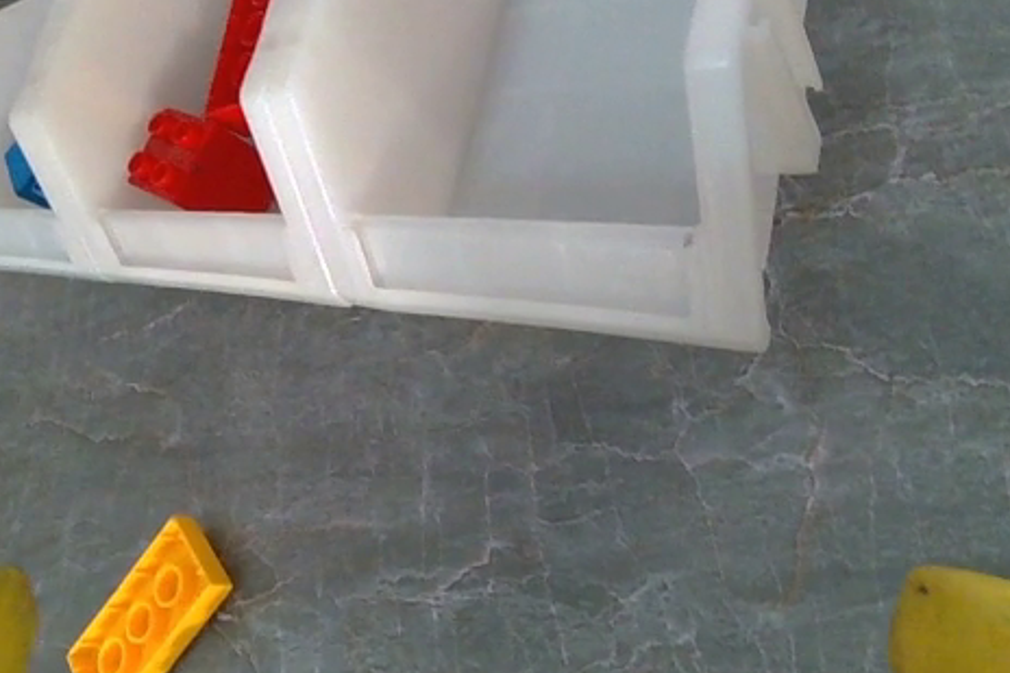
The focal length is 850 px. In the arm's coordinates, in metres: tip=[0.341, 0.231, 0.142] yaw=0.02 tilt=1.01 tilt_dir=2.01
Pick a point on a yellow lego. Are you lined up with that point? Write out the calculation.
Yellow lego: at (175, 589)
Going straight down, the gripper lands at: (766, 641)
Error right in the picture ~ -0.187 m
Error up in the picture ~ 0.020 m
Picture right, in the arm's axes = (cos(yaw), sin(yaw)) = (cos(0.02), sin(0.02)) = (1.000, 0.020)
Picture up, in the arm's axes = (-sin(yaw), cos(yaw)) = (-0.020, 1.000)
Move = error right * picture right + error up * picture up = -0.187 * (1.000, 0.020) + 0.020 * (-0.020, 1.000) = (-0.187, 0.016) m
Target = tip + move = (0.341, 0.231) + (-0.187, 0.016) = (0.154, 0.247) m
Distance to move = sqrt((-0.187)**2 + 0.016**2) = 0.188 m
Lined up (within 0.02 m)? 0.188 >= 0.02, so no
